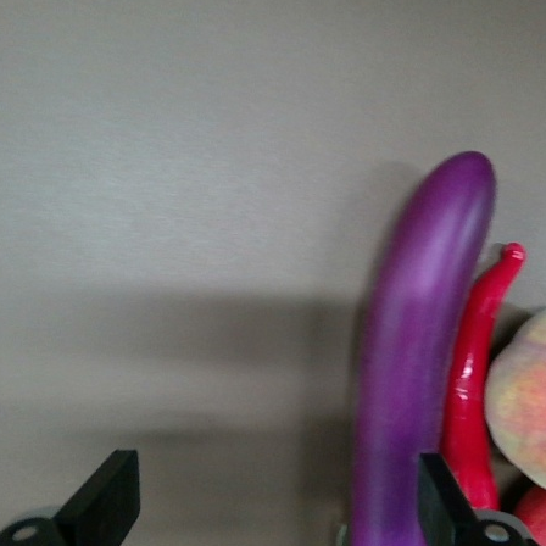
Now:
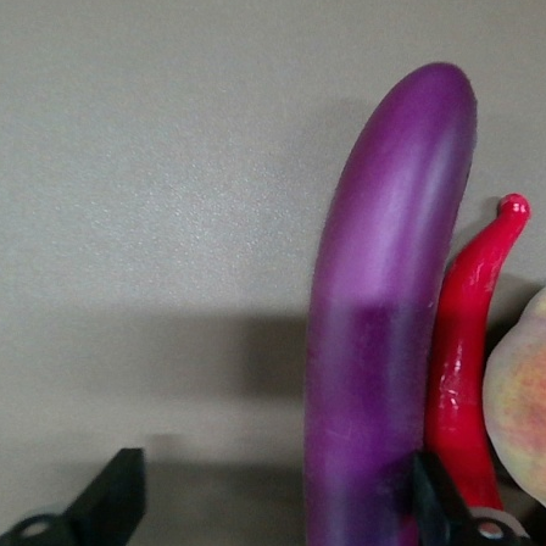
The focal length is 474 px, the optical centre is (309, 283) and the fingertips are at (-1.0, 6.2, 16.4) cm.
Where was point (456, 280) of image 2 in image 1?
[469, 308]
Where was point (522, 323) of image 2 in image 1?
[516, 344]
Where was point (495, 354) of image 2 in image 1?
[496, 365]
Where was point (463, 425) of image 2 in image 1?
[470, 415]
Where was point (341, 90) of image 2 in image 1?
[392, 156]
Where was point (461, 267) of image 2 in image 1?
[473, 298]
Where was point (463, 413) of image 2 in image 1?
[471, 406]
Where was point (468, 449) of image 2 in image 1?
[473, 433]
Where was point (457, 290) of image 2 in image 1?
[469, 316]
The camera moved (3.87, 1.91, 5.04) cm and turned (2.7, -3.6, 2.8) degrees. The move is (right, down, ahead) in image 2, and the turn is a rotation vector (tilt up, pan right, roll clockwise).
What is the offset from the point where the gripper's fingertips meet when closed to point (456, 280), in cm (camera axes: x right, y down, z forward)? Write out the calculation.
Match in image 1: (469, 308)
Lens distortion: small
With the camera's turn undone = (469, 308) rotated by (-2.7, 3.6, -2.8) degrees = (505, 323)
Parallax in x = 505 - 456 = 49 px
Pixels from centre = 505 - 309 = 196 px
Depth = (focal length · move right - pixels from centre · move ahead) / parallax = (474 · 3.87 - 196 · 5.04) / 49 = (1834.38 - 987.84) / 49 = 846.54 / 49 = 17.3 cm
Right of the camera = (x - centre x) · depth / focal length = (456 - 309) · 17.3 / 474 = 5.4 cm
Down from the camera = (y - centre y) · depth / focal length = (280 - 283) · 17.3 / 474 = -0.1 cm
From the fingertips = (right, down, depth) - fingertips = (5.4, -0.1, 17.3) - (-1.0, 6.2, 16.4) = (6.4, -6.3, 0.9) cm
Between the fingers? no
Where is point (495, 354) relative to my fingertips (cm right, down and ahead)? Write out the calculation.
Match in image 1: (496, 365)
Lens distortion: small
With the camera's turn undone = (496, 365) rotated by (-2.7, 3.6, -2.8) degrees = (538, 380)
Parallax in x = 538 - 495 = 43 px
Pixels from centre = 538 - 309 = 229 px
Depth = (focal length · move right - pixels from centre · move ahead) / parallax = (474 · 3.87 - 229 · 5.04) / 43 = (1834.38 - 1154.16) / 43 = 680.22 / 43 = 15.8 cm
Right of the camera = (x - centre x) · depth / focal length = (495 - 309) · 15.8 / 474 = 6.2 cm
Down from the camera = (y - centre y) · depth / focal length = (354 - 283) · 15.8 / 474 = 2.4 cm
From the fingertips = (right, down, depth) - fingertips = (6.2, 2.4, 15.8) - (-1.0, 6.2, 16.4) = (7.2, -3.8, -0.6) cm
Between the fingers? no
